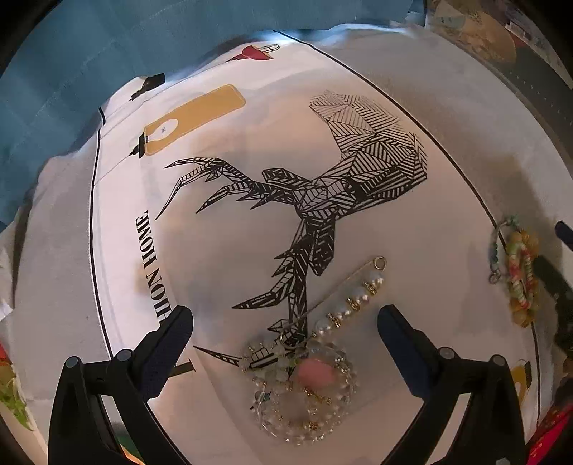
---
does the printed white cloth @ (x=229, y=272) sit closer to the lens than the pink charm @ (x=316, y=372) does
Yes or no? No.
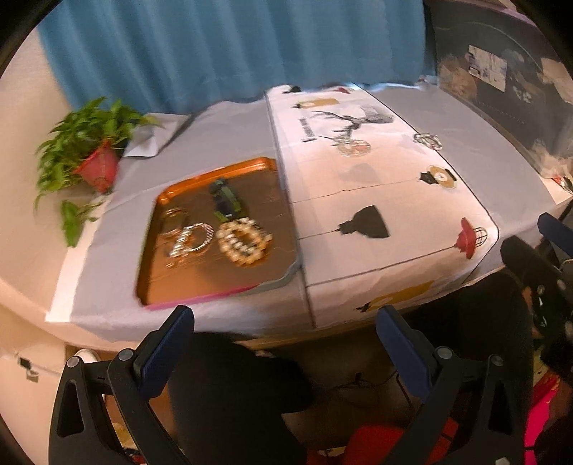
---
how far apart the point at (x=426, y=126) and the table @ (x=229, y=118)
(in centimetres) 54.6 cm.
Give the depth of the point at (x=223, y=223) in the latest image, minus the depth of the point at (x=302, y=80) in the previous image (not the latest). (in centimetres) 14.9 cm.
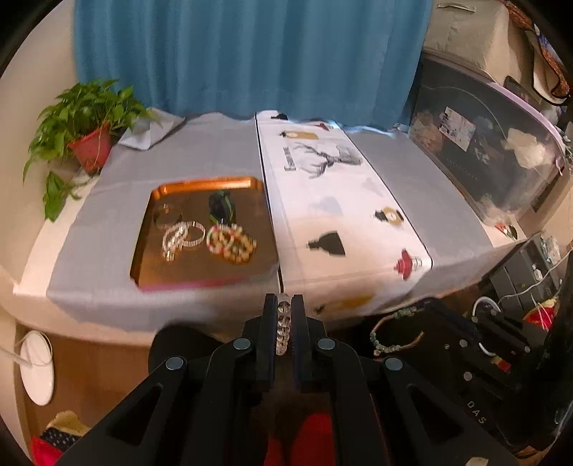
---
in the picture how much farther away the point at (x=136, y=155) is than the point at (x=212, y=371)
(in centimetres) 47.4 cm.
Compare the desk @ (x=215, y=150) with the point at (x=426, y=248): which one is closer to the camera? The point at (x=426, y=248).
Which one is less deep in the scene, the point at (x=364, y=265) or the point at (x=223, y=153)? The point at (x=364, y=265).
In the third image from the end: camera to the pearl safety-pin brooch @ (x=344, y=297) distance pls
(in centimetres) 11.6 cm.
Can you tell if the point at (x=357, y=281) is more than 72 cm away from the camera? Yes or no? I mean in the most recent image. No.
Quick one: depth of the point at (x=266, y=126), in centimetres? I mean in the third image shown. 68.9 cm.
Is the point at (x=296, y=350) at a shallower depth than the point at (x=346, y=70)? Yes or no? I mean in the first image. Yes.
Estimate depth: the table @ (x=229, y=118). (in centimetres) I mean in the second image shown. 57.3 cm.
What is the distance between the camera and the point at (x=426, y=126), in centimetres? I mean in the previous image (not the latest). 39.9 cm.
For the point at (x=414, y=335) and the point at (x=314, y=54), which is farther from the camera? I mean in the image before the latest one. The point at (x=314, y=54).
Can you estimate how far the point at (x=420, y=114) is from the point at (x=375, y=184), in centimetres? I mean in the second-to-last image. 35.4 cm.
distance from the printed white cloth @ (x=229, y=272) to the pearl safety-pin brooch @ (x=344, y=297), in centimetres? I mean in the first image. 6.8 cm.
